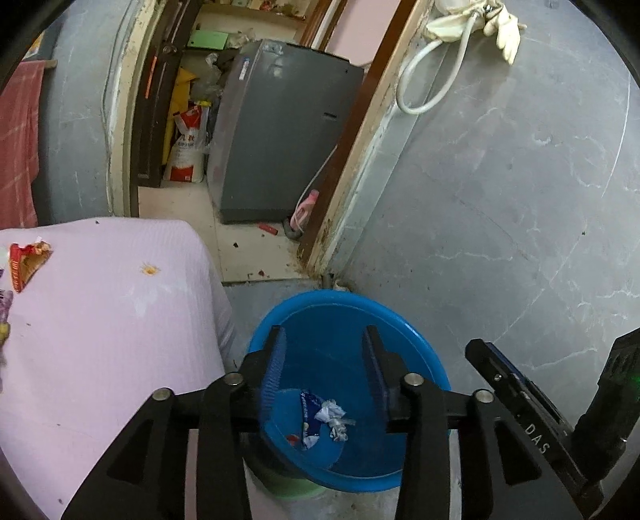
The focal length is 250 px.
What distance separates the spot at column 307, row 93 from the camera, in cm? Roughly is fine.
80 cm.

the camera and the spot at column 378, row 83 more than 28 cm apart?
Yes.

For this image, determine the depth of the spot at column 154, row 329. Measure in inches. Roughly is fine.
5 in.

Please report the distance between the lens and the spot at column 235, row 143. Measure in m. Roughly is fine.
0.83 m.

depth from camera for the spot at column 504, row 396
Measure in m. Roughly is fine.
0.10 m.

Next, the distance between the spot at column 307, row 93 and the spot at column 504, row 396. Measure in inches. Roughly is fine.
42 in.

